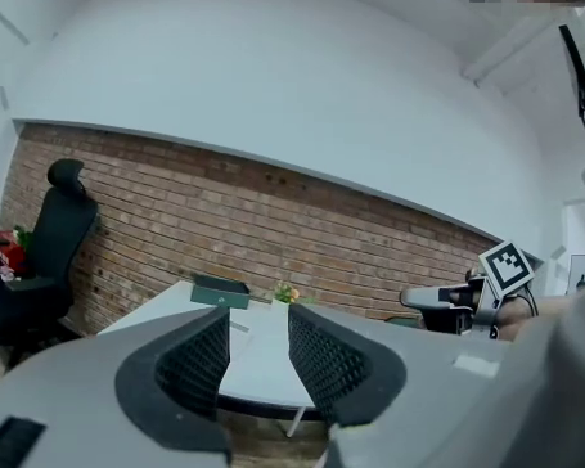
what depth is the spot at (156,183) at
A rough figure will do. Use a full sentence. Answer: Seen from the camera, the spot at (156,183) lies at a depth of 875 mm.
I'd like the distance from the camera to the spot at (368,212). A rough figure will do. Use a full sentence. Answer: From where the picture was taken, the spot at (368,212) is about 1090 mm away.
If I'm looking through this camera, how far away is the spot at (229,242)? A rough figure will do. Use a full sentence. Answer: The distance between the lens and the spot at (229,242) is 956 mm.
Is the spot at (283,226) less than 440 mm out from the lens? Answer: no
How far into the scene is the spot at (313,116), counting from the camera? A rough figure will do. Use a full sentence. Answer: The distance between the lens and the spot at (313,116) is 864 mm.
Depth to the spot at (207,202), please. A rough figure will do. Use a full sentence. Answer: The camera sees the spot at (207,202) at a depth of 932 mm.
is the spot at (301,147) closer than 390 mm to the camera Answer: no
